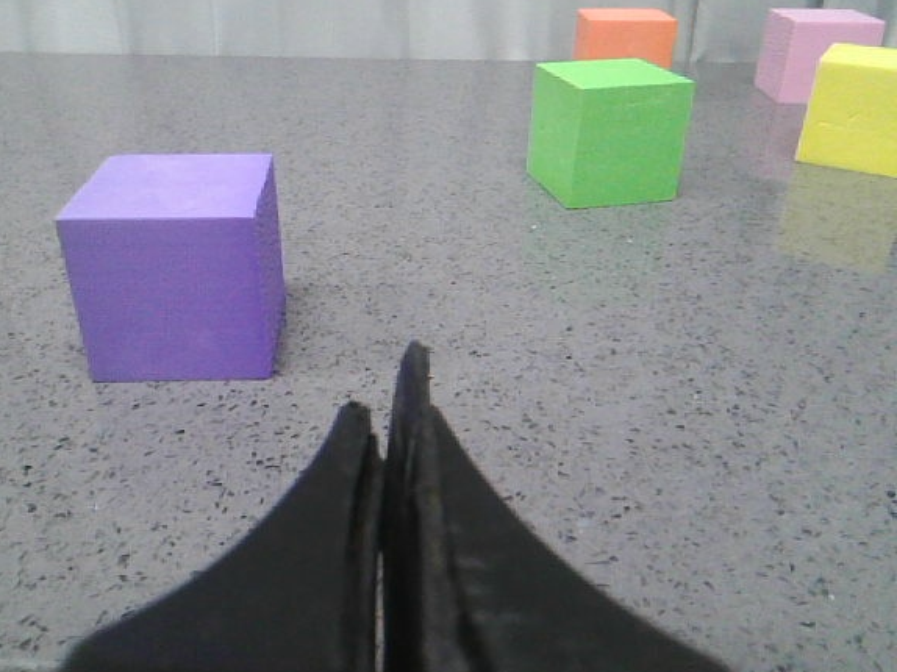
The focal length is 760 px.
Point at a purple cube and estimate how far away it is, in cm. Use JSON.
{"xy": [180, 266], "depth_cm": 23.8}
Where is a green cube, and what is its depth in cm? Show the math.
Location: (607, 130)
Endpoints: (530, 128), (685, 139)
Size in the image = √((685 − 530)² + (139 − 128)²) = 155 px
Actual size ≈ 8.1 cm
Distance from the camera = focal length × actual size ÷ size in the image = 760 × 8.1 ÷ 155 = 39.7 cm
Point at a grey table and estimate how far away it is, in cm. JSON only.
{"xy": [646, 416], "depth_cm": 24.1}
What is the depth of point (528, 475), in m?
0.216
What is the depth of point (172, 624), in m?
0.061
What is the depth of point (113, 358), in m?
0.252
